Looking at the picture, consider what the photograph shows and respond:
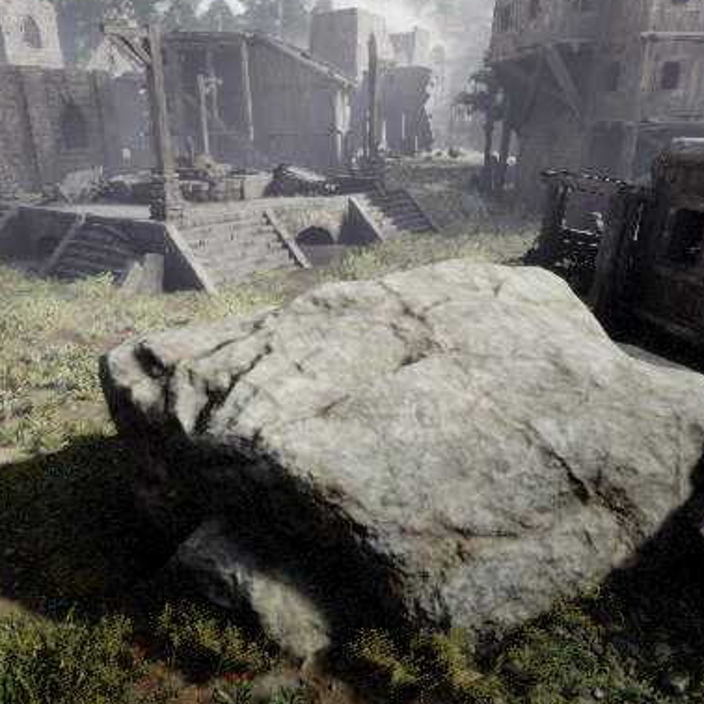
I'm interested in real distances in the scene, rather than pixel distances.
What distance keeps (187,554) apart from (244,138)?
36876 millimetres

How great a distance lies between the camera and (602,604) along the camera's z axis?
5050 millimetres

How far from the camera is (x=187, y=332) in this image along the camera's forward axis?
591 centimetres

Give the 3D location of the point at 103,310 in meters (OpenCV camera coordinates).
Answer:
(-5.62, -0.94, 13.10)

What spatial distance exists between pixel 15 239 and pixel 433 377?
1910 cm

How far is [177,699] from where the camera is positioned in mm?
4181

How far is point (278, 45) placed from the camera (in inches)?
1481

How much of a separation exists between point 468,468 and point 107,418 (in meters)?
5.49

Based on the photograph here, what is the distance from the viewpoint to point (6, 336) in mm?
11424

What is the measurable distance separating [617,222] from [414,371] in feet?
26.1

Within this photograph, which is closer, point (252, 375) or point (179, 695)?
point (179, 695)

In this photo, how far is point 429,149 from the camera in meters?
50.9

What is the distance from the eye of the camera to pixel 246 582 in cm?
467

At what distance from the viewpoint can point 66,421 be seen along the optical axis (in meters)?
8.22

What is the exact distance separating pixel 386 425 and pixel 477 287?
2800 millimetres

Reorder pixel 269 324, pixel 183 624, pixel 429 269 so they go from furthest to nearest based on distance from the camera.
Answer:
pixel 429 269 → pixel 269 324 → pixel 183 624

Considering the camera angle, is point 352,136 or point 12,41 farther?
point 12,41

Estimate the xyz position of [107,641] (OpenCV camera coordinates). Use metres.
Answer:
(-1.92, 2.27, 4.51)

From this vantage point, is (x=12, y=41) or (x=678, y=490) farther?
(x=12, y=41)

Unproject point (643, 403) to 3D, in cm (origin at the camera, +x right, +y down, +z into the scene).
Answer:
(290, 52, 619)

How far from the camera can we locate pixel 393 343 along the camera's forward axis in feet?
20.4

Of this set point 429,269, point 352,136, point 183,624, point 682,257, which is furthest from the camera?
point 352,136

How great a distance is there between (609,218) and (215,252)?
961cm
